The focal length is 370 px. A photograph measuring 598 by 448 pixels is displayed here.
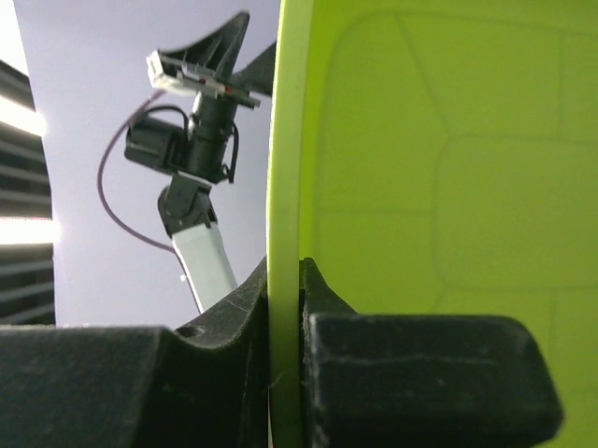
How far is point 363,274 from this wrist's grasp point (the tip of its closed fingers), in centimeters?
4.5

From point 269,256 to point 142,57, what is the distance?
0.788 meters

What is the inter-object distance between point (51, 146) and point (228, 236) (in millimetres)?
398

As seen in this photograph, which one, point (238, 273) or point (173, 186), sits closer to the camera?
point (173, 186)

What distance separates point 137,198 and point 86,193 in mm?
105

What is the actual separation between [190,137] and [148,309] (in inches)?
18.48

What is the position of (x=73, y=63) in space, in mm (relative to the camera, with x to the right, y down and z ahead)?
(-463, -313, 723)

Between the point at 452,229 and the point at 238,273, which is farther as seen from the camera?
the point at 238,273

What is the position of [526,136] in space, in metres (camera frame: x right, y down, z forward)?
(0.115, -0.044, 0.190)

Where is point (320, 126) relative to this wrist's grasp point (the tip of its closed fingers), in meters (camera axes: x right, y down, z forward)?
(0.010, -0.063, 0.027)

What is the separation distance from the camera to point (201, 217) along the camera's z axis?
19.37 inches

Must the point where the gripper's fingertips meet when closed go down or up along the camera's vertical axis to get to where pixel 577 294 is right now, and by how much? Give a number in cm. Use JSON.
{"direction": "down", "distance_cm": 2.3}

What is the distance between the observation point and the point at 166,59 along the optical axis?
0.435 meters

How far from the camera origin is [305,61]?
101 millimetres

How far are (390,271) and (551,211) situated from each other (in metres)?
0.094

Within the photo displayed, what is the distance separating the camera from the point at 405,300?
18.3 centimetres

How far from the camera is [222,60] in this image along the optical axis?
0.419 m

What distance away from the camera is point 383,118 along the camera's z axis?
180 mm

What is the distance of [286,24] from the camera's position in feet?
0.328

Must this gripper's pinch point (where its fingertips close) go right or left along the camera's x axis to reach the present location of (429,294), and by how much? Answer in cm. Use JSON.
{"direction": "right", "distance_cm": 6.5}

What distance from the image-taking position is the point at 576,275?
195 millimetres

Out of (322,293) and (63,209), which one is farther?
(63,209)

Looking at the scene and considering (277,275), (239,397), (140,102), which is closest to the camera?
(239,397)

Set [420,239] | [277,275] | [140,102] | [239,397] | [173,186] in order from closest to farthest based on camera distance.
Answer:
[239,397]
[277,275]
[420,239]
[173,186]
[140,102]

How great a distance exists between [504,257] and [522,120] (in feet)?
0.235

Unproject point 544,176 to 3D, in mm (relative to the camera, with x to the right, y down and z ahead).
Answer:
(125, -23, 192)

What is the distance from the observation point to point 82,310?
77.4 centimetres
